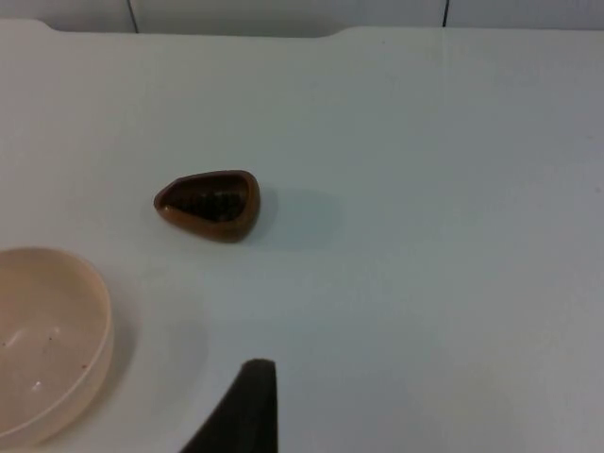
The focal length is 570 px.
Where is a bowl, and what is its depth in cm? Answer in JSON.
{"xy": [55, 304], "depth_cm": 44.9}
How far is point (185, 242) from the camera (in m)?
0.51
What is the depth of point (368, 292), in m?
0.47
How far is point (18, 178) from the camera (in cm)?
56.8
